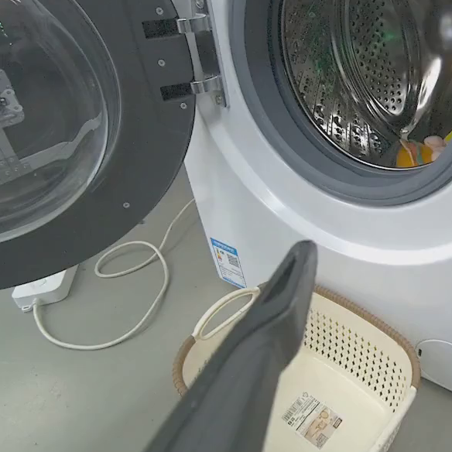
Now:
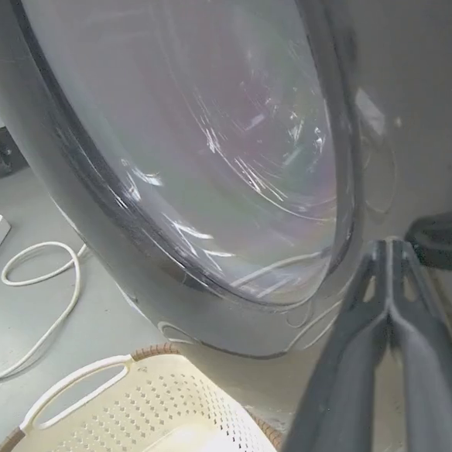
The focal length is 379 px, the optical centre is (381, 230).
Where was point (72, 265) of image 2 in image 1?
[156, 257]
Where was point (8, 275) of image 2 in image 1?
[101, 270]
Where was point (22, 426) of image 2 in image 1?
[194, 335]
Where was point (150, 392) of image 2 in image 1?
hidden
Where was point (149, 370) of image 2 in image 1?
hidden
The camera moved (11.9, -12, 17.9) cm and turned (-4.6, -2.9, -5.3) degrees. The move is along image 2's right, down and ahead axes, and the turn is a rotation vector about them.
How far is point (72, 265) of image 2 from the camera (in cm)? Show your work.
Same point in image 1: (156, 257)
Lens distortion: too large to triangulate
Estimated depth: about 72.0 cm
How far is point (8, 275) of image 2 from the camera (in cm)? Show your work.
Same point in image 1: (101, 270)
Lens distortion: too large to triangulate
Estimated depth: about 69.1 cm
